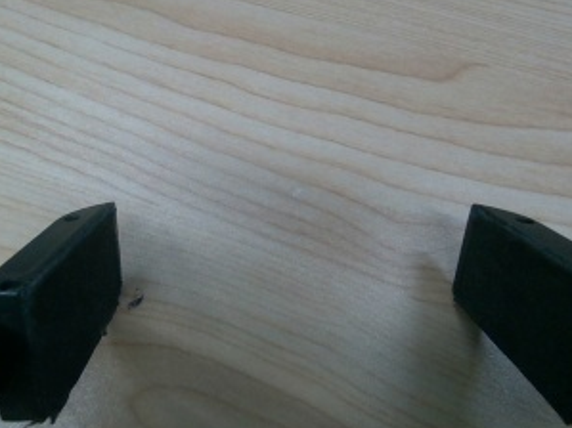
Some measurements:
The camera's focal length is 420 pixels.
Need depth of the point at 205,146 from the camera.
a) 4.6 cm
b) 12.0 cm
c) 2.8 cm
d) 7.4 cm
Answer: b)
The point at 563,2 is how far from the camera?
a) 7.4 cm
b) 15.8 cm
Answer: b)
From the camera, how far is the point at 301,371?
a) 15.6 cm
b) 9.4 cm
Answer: b)
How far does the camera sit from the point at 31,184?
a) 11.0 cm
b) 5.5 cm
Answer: a)
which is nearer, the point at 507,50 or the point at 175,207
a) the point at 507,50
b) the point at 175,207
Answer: b)
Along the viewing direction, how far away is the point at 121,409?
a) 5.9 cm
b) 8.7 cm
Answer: b)
